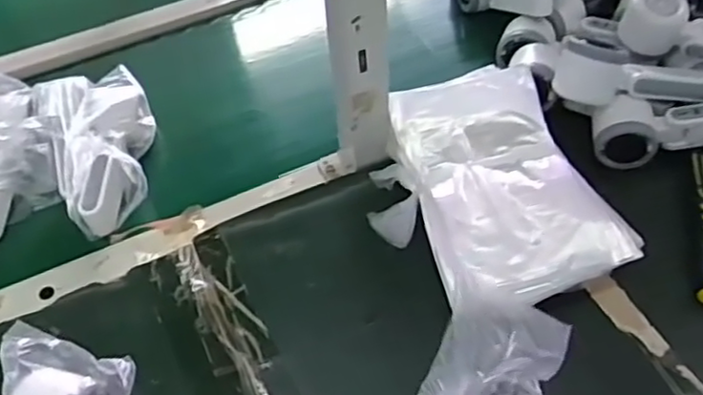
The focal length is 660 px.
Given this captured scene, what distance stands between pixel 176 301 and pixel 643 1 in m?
0.53

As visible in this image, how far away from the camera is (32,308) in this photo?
59.6 centimetres

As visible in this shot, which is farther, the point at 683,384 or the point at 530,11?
the point at 530,11

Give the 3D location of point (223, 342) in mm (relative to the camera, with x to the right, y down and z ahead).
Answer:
(-109, 123, 556)

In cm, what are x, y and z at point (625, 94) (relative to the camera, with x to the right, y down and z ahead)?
(26.0, -9.7, 62.6)

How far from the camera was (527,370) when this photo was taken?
0.39 m

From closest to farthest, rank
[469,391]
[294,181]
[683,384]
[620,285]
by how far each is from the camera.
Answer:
[469,391]
[683,384]
[620,285]
[294,181]

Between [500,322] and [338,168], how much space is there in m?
0.29

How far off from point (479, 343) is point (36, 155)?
1.631 feet

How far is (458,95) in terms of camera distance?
0.63m

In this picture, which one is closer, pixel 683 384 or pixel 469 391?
pixel 469 391

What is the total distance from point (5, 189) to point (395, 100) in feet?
1.28

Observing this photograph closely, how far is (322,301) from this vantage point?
582 millimetres

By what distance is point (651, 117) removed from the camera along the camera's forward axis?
24.67 inches

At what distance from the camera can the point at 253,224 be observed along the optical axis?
2.021 feet

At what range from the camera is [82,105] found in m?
0.68

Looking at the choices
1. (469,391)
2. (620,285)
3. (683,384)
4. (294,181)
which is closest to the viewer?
(469,391)

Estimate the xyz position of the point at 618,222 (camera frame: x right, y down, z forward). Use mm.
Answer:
(231, 22, 565)

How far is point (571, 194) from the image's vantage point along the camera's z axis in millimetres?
581

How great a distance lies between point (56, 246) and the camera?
2.292ft

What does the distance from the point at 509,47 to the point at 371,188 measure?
24.0 centimetres

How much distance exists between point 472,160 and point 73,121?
393 mm

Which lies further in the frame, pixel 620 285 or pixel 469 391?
pixel 620 285
